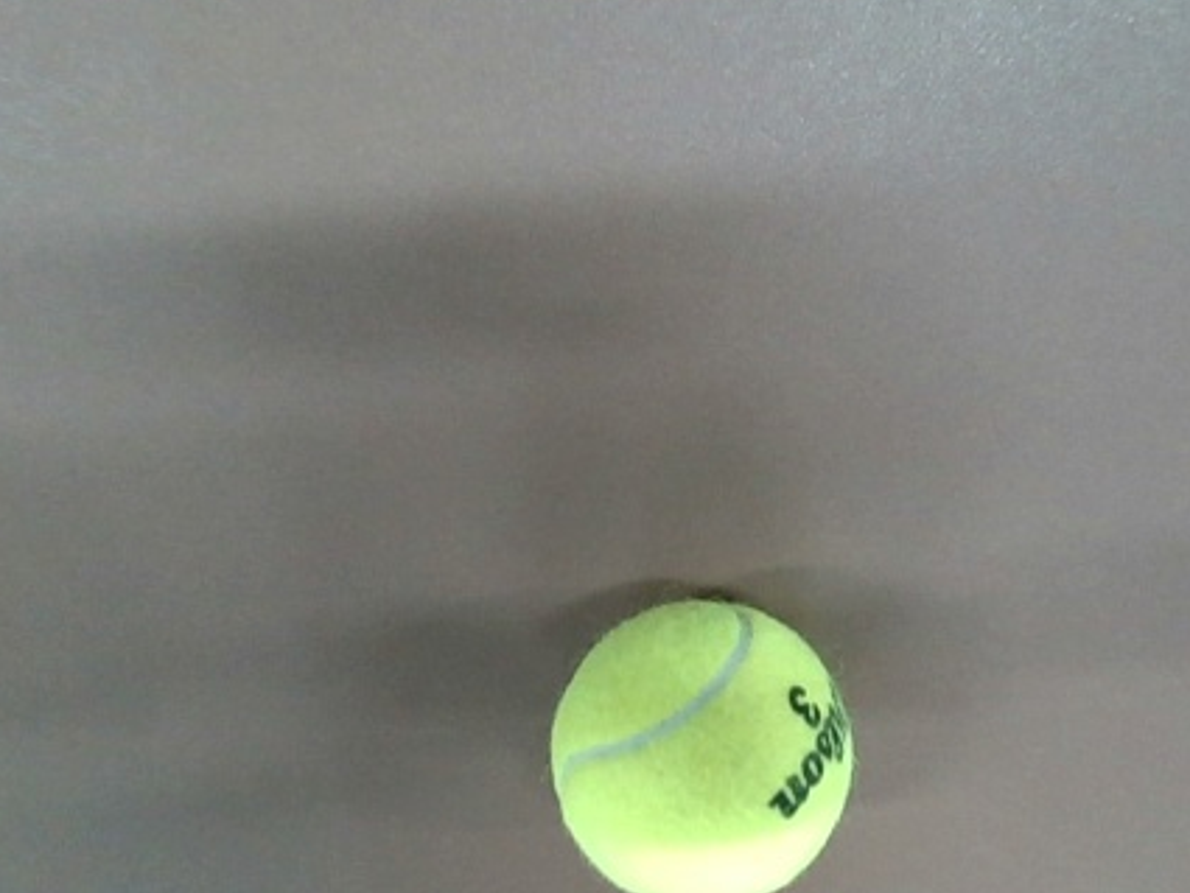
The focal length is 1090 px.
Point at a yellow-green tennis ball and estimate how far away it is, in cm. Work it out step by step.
Location: (704, 757)
Opposite edges: (553, 754), (852, 754)
Span in pixels = 852 − 553 = 299 px
Physical span ≈ 6.5 cm
Distance = focal length × physical span ÷ span in pixels = 1090 × 6.5 ÷ 299 = 23.7 cm
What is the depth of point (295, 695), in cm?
28.2
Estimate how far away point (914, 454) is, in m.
0.25
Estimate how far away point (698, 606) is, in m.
0.25
